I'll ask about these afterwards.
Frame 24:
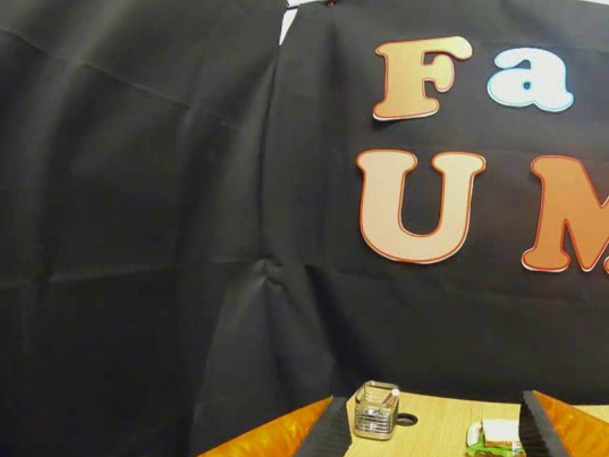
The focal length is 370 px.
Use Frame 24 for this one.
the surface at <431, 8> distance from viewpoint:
93.0 centimeters
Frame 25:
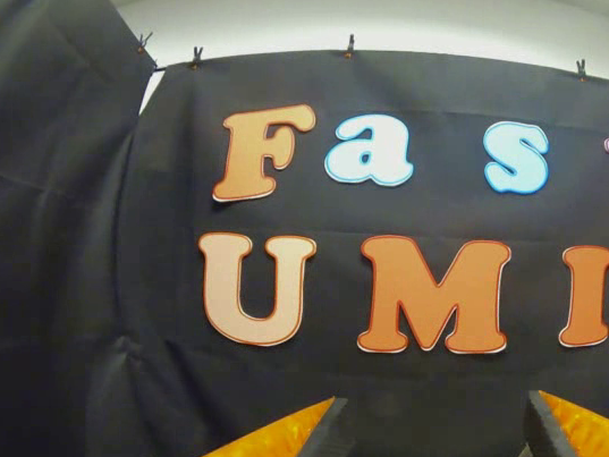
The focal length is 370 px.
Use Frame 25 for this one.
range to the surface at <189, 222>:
101.9 centimeters
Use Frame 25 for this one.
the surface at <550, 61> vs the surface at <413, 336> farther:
the surface at <550, 61>
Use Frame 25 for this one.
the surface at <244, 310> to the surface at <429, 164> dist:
65.2 centimeters
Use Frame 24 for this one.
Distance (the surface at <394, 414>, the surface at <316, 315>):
44.5 centimeters
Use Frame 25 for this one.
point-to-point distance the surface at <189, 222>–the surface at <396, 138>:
63.8 centimeters
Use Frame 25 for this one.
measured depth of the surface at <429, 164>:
91.4 centimeters
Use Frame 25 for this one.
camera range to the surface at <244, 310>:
92.0 centimeters
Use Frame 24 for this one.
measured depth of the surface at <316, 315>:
98.3 centimeters
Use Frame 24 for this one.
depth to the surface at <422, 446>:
52.3 centimeters
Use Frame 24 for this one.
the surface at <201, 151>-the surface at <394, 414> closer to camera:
the surface at <394, 414>
